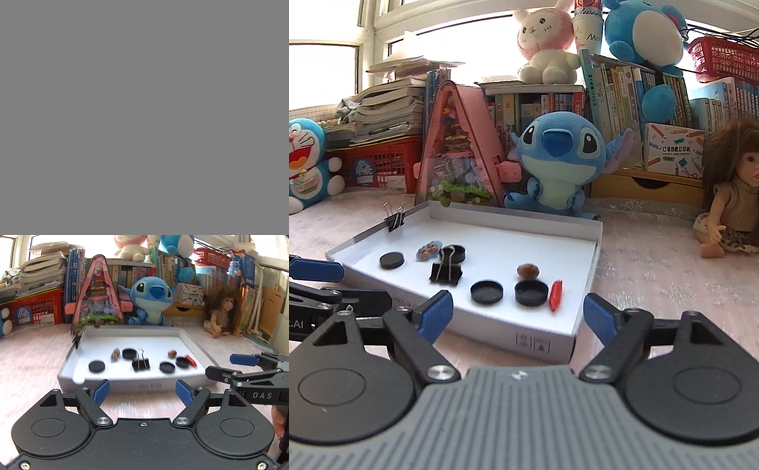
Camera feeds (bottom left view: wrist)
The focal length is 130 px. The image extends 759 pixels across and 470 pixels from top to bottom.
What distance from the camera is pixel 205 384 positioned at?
9.45 inches

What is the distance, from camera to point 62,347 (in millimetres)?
311

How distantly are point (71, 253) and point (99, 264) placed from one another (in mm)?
175

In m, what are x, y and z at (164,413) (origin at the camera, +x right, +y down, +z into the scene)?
(0.031, 0.098, 0.185)

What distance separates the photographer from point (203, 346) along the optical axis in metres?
0.404

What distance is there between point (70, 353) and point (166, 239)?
2.007ft

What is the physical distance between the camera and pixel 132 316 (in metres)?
0.459

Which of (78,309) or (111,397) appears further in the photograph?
(78,309)

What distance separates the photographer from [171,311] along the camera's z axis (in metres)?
0.561

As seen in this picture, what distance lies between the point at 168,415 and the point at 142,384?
63 mm

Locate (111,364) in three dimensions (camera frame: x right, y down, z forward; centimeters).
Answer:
(-6.8, 3.3, 27.5)

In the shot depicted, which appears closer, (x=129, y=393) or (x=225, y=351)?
(x=129, y=393)

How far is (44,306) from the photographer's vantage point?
0.393 meters

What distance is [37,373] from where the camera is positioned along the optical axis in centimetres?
21.1

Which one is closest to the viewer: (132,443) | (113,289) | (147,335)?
(132,443)

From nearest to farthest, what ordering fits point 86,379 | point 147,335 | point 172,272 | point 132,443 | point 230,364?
point 132,443, point 86,379, point 230,364, point 147,335, point 172,272

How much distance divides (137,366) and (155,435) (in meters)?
0.217

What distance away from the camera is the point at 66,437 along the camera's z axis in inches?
1.63

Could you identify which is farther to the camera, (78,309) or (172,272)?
(172,272)

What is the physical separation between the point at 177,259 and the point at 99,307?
1.426 ft

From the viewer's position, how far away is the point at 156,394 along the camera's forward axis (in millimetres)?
218

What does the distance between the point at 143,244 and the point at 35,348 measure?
606mm

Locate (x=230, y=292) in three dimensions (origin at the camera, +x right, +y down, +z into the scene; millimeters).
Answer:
(375, -245, 454)
